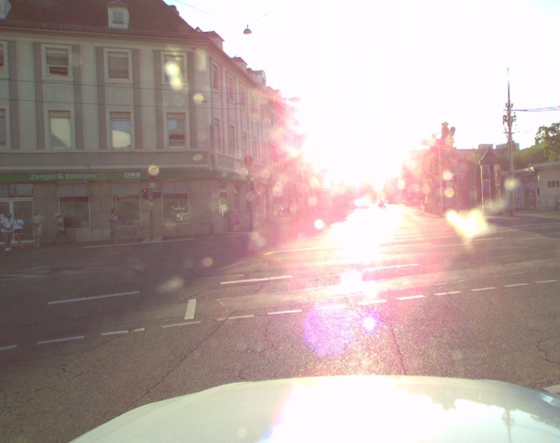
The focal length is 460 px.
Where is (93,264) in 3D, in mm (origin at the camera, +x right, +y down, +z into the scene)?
(-5321, 1203, 14915)

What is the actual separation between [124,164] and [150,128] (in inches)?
94.0

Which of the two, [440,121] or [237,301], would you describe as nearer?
[237,301]

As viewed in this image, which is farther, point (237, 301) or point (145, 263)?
point (145, 263)

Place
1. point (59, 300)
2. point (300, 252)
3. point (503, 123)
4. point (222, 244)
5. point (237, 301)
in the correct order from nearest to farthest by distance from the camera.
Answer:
point (237, 301) < point (59, 300) < point (300, 252) < point (222, 244) < point (503, 123)

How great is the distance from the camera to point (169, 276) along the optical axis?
1131 cm

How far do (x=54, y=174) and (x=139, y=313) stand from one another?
21302mm

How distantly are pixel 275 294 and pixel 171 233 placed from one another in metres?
20.6

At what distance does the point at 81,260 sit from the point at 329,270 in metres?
9.68

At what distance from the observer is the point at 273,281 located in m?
9.50

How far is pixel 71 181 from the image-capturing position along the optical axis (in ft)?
87.7

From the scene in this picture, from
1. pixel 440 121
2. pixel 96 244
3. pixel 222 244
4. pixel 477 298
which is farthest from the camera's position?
pixel 440 121

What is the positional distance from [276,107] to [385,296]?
4025cm

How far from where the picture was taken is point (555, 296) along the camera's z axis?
656cm

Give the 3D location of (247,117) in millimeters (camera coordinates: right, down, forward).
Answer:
(-2191, -7919, 36210)

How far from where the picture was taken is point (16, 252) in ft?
77.4

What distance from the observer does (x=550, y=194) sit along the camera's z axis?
3569 cm

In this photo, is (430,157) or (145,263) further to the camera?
(430,157)

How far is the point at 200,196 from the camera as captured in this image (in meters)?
28.1

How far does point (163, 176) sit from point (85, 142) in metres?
4.27

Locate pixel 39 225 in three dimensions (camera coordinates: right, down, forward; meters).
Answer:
(-11.24, 0.13, 24.69)

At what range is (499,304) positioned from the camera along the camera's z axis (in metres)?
6.38

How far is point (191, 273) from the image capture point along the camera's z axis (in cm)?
1142
